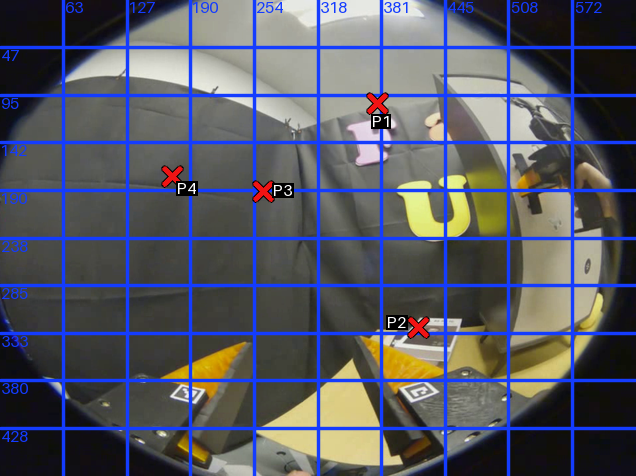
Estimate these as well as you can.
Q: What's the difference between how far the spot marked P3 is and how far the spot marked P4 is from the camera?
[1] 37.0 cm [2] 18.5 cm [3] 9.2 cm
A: 1
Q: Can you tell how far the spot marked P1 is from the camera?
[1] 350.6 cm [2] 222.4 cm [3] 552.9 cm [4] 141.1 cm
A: 2
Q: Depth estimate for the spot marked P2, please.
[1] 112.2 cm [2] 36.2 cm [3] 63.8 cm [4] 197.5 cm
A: 3
